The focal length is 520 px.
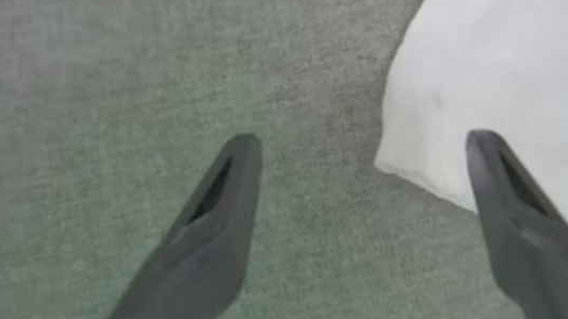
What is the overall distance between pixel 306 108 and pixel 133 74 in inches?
1.96

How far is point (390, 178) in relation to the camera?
14.7cm

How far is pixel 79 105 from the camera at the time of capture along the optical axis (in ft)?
0.513

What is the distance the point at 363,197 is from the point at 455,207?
2.6 cm

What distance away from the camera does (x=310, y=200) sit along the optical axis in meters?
0.149

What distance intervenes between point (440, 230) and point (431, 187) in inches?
0.47

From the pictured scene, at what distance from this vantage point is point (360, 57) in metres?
0.148

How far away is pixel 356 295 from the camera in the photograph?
148mm

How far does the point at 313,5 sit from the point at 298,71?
0.066 ft

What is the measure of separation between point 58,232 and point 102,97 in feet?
0.125

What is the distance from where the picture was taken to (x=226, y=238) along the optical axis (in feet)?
0.287

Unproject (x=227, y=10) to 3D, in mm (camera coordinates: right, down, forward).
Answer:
(-17, -44, 152)

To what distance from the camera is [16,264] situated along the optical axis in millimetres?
158

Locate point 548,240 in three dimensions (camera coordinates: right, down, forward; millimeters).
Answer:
(37, 12, 72)

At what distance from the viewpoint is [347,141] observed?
0.148m

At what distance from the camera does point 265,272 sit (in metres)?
0.150

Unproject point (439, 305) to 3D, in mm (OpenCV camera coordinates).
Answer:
(42, 40, 146)
